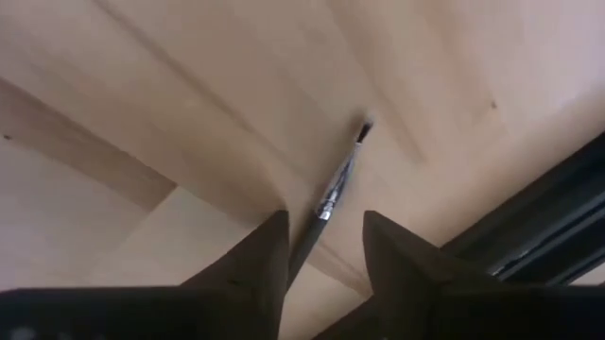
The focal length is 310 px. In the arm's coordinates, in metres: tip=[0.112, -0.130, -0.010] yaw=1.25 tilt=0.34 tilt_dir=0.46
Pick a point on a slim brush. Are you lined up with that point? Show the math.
Slim brush: pixel (333, 193)
Going straight down, the gripper lands at: (320, 203)
Gap right in the image: about 0.005 m
Gap up in the image: about 0.004 m
Image right, in the arm's axes = (cos(yaw), sin(yaw)) = (cos(1.25), sin(1.25)) = (0.315, 0.949)
Image up, in the arm's axes = (-sin(yaw), cos(yaw)) = (-0.949, 0.315)
Move = gap right * image right + gap up * image up = 0.005 * (0.315, 0.949) + 0.004 * (-0.949, 0.315) = (-0.002, 0.006) m
Target = tip + move = (0.112, -0.130) + (-0.002, 0.006) = (0.110, -0.124) m
Distance to move = sqrt((-0.002)^2 + 0.006^2) = 0.006 m
Lined up (within 0.02 m)? 0.006 < 0.02, so yes
